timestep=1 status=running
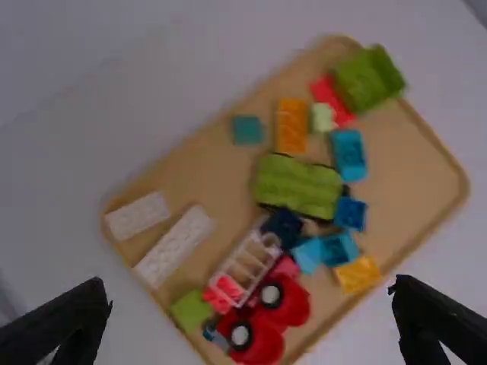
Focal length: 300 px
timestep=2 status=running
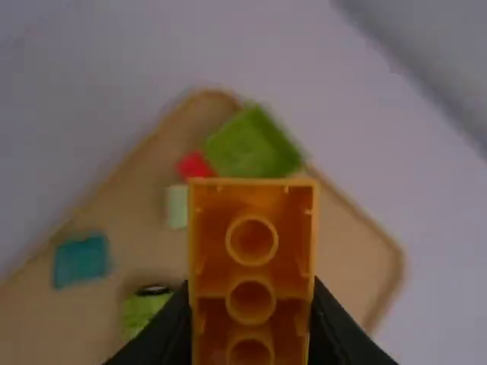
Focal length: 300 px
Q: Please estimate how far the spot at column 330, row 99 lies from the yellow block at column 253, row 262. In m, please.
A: Roughly 0.249 meters.
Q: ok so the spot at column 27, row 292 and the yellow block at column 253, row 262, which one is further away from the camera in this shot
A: The spot at column 27, row 292.
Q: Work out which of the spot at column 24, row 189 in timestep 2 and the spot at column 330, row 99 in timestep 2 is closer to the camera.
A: The spot at column 24, row 189 in timestep 2.
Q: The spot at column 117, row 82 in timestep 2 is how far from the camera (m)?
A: Roughly 0.246 meters.
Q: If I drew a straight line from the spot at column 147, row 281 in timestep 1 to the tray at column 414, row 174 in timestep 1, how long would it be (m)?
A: Roughly 0.345 meters.
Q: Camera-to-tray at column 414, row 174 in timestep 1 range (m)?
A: Roughly 0.374 meters.
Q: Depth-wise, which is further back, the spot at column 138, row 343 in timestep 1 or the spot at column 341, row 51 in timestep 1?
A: The spot at column 341, row 51 in timestep 1.
